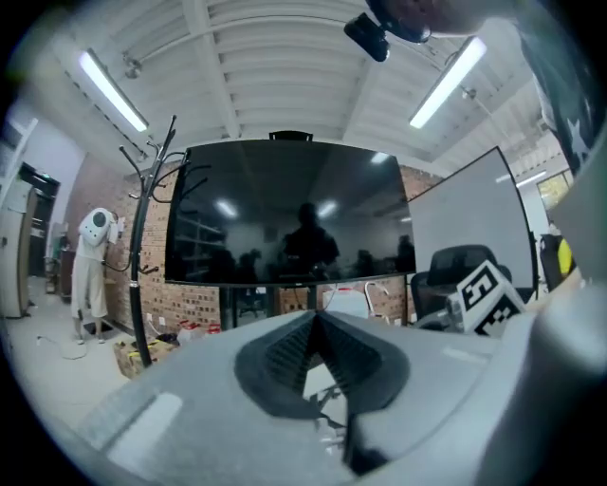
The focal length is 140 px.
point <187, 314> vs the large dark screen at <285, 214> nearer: the large dark screen at <285, 214>
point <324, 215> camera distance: 56.5cm
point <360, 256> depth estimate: 56.6cm
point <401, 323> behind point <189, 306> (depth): 18.5cm
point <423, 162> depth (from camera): 171.1cm
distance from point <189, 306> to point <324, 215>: 151.5cm
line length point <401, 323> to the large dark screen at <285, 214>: 162.8cm
